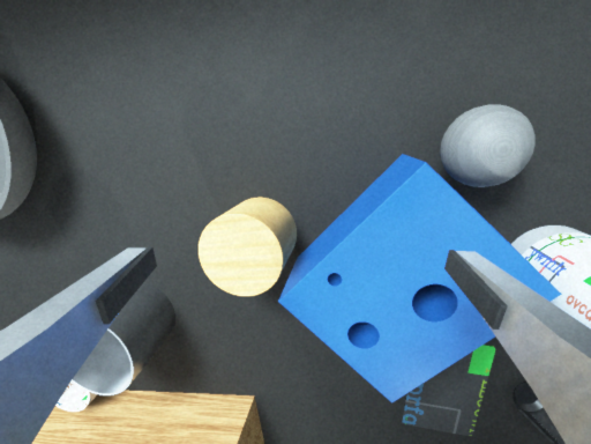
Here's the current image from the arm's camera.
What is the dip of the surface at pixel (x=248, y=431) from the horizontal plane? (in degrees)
90°
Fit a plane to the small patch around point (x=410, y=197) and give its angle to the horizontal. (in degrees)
0°
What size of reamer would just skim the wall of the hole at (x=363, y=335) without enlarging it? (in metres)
0.017 m
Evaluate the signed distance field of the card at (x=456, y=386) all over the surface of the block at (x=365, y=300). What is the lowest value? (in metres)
0.019 m
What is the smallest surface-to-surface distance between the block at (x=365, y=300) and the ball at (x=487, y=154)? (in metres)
0.008 m
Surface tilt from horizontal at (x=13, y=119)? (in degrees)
81°
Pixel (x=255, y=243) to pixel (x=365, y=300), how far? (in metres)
0.068 m
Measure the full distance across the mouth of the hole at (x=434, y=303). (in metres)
0.021 m
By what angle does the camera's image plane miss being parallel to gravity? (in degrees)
71°
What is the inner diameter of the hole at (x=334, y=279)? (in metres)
0.008 m
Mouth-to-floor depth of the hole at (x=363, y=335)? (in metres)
0.021 m
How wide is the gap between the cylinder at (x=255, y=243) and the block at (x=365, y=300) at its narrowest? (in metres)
0.006 m
